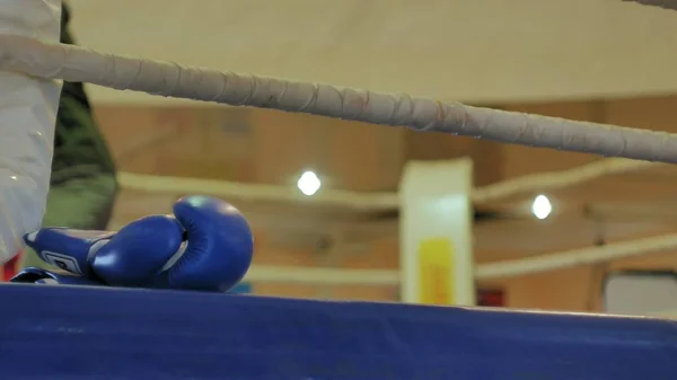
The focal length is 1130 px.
(1) I'd like the distance from the camera to the pair of boxing gloves. Measure in meters.
Solution: 1.42 m
(2) I'd like the distance from the camera to the surface at (130,238). Measure in meters.
Solution: 1.42 m
(3) I'd like the distance from the camera to the surface at (67,212). Measure in meters.
Solution: 1.99 m
(4) I'd like the distance from the camera to the surface at (12,137). Measure in meters.
Solution: 1.52 m
(5) I'd like the distance from the camera to the surface at (84,294). Measure in meters.
Solution: 1.37 m
